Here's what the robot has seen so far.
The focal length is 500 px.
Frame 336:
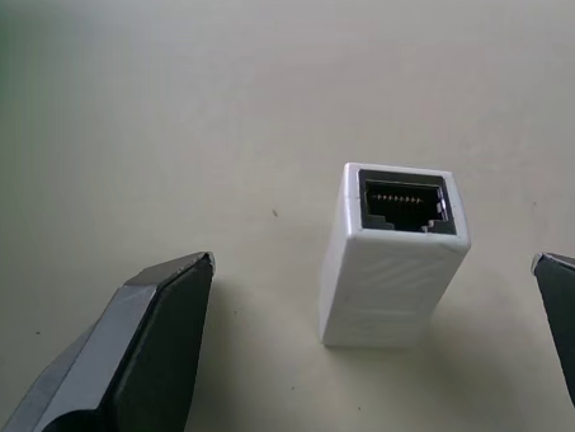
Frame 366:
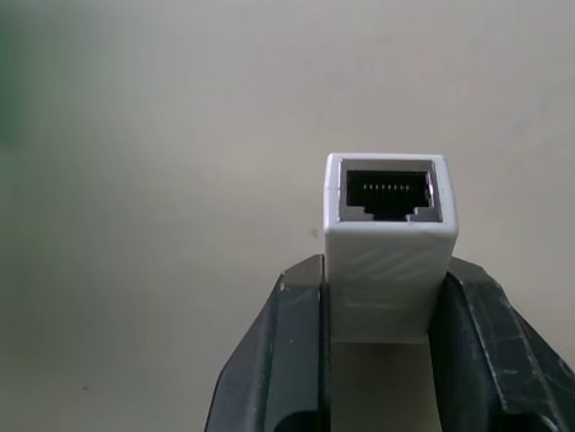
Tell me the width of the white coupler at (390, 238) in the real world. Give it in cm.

2.0 cm.

